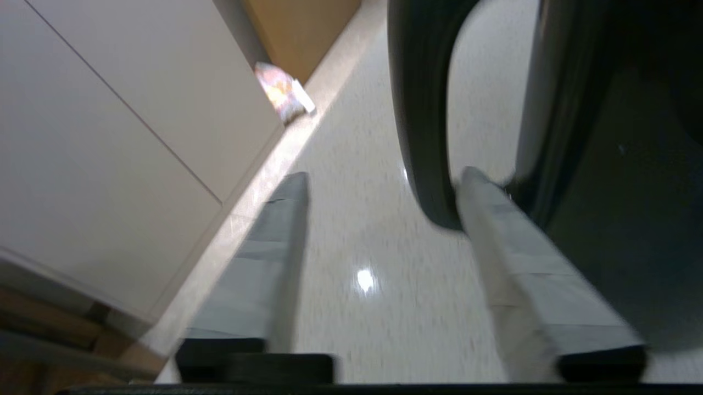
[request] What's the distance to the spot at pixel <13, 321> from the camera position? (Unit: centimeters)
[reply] Looks like 121.0 cm.
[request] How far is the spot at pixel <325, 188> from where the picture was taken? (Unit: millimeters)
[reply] I'd estimate 364 mm.
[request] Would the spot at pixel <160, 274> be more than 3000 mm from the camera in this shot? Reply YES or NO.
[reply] NO
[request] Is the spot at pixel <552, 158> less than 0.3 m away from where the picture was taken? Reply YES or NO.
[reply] YES
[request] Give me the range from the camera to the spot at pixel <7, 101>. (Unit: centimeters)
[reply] I'd say 91.6 cm.
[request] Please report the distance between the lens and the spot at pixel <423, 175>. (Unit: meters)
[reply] I'd say 0.153 m.
